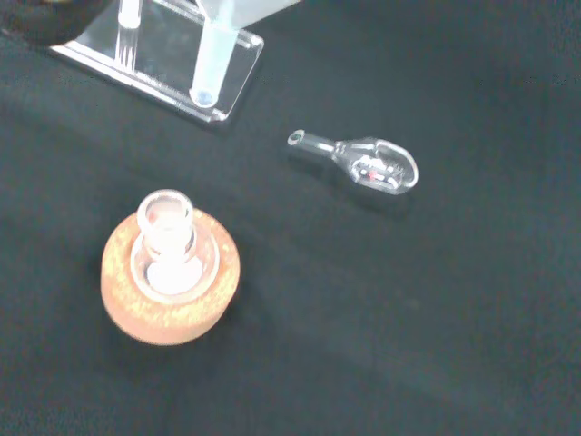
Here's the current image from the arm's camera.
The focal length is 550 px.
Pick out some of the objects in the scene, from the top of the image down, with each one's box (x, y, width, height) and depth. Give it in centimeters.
1. clear glass scoop: [288, 130, 131, 65], 44.2 cm
2. glass flask: [130, 190, 90, 114], 31.0 cm
3. round wooden stand: [101, 210, 139, 135], 30.9 cm

